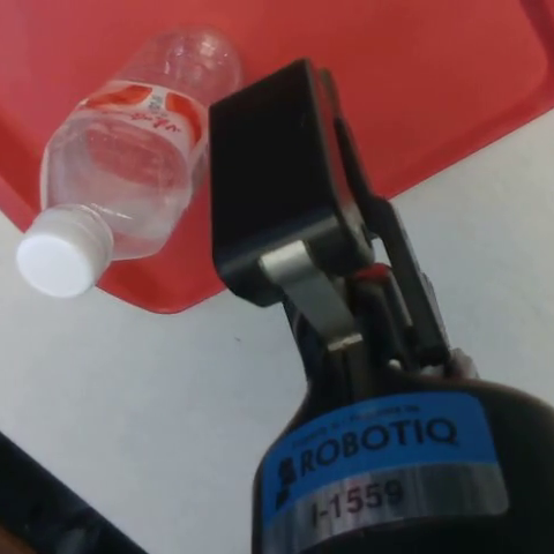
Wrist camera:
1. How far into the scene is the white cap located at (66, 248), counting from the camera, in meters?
0.263 m.
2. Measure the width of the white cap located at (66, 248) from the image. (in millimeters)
31 mm.
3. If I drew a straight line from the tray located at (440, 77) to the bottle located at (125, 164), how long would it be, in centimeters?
21.9 cm.
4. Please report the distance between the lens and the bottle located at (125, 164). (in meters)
0.300 m.
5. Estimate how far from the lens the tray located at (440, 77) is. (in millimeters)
425 mm.
